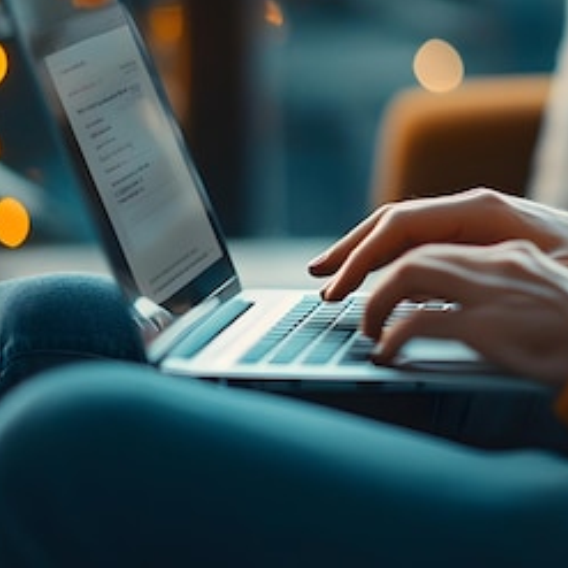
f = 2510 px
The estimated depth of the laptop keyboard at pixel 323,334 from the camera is 1.59 m.
